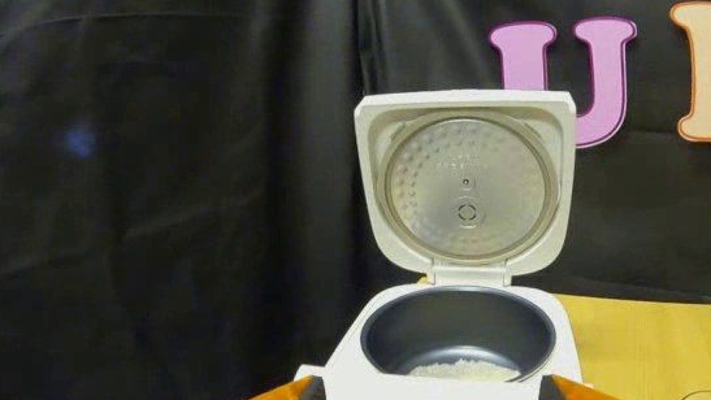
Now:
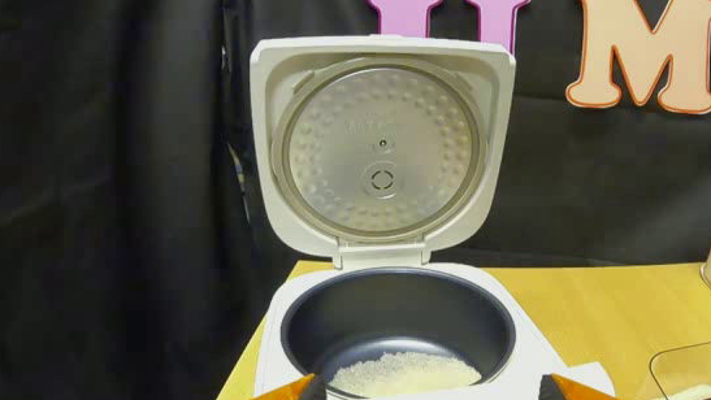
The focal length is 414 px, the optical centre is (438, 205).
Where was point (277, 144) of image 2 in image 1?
[381, 181]
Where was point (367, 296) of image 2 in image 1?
[441, 309]
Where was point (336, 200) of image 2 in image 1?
[430, 228]
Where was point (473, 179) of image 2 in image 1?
[548, 214]
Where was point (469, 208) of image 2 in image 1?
[546, 239]
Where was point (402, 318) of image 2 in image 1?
[470, 330]
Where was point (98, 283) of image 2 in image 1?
[241, 279]
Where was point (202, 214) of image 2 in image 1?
[343, 230]
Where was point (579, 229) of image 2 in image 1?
[693, 265]
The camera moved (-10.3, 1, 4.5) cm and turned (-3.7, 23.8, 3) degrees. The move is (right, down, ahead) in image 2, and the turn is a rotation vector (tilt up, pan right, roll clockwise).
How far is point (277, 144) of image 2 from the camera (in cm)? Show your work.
In image 1: (381, 181)
Lens distortion: too large to triangulate
Estimated depth ≈ 34.2 cm
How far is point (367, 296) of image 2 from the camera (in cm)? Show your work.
In image 1: (441, 309)
Lens distortion: too large to triangulate
Estimated depth ≈ 40.6 cm
